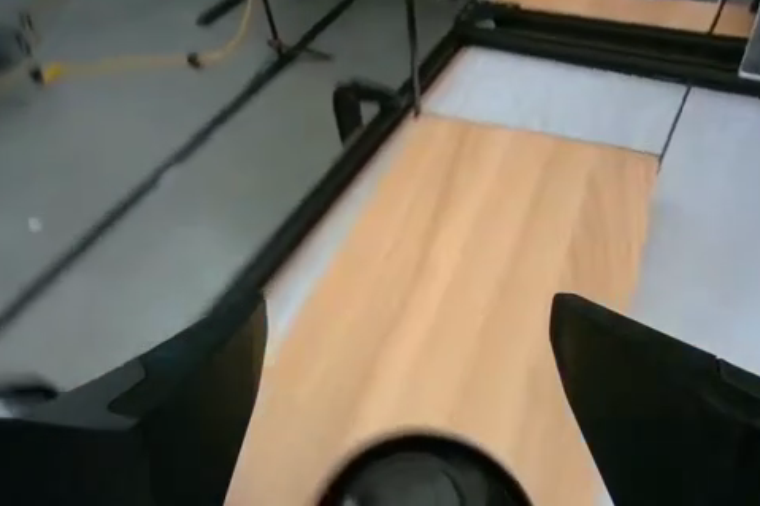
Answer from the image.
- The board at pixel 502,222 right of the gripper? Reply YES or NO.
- YES
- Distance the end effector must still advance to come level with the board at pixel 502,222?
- around 25 centimetres
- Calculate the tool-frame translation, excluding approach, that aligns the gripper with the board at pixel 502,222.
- 9 centimetres right, then 7 centimetres down
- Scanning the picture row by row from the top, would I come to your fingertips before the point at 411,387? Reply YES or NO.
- YES
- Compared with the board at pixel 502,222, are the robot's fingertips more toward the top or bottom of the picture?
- bottom
